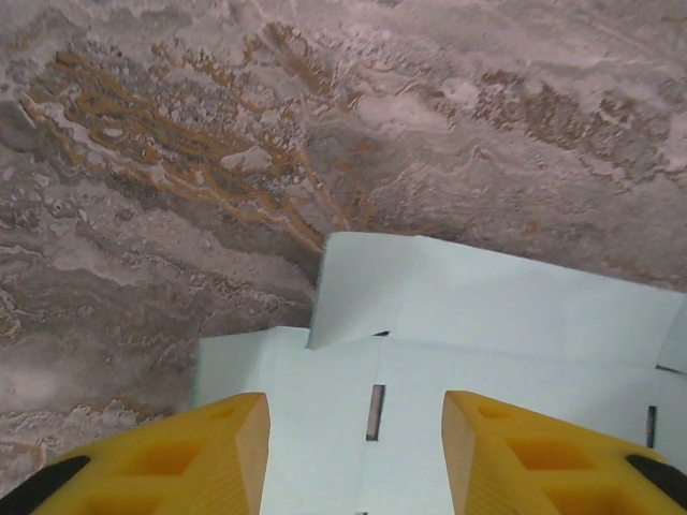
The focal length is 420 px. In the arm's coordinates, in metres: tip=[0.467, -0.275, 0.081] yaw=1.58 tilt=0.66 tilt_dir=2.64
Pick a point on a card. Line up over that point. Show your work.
Card: pixel (515, 322)
Spot straight below the gripper: (299, 379)
Gap right in the picture ~ 0.091 m
Gap up in the picture ~ 0.018 m
Picture right, in the arm's axes = (cos(yaw), sin(yaw)) = (cos(1.58), sin(1.58)) = (-0.009, 1.000)
Picture up, in the arm's axes = (-sin(yaw), cos(yaw)) = (-1.000, -0.009)
Move = gap right * picture right + gap up * picture up = 0.091 * (-0.009, 1.000) + 0.018 * (-1.000, -0.009) = (-0.019, 0.091) m
New position = tip + move = (0.467, -0.275) + (-0.019, 0.091) = (0.448, -0.184) m
Distance to move = sqrt((-0.019)**2 + 0.091**2) = 0.093 m
Already lined up (within 0.02 m)? 0.093 >= 0.02, so no
